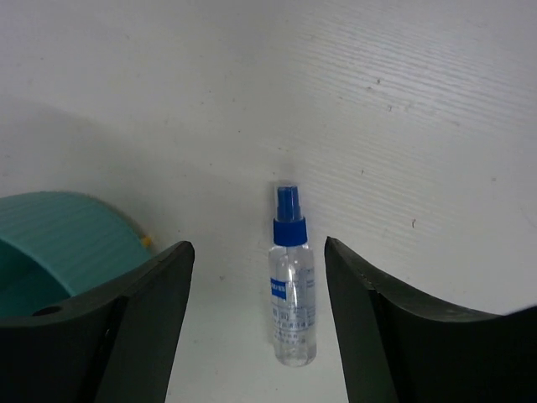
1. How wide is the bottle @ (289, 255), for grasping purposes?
3.0 centimeters
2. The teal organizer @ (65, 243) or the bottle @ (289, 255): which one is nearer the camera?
the teal organizer
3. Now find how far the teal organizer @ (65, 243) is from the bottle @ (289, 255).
12.9 centimeters
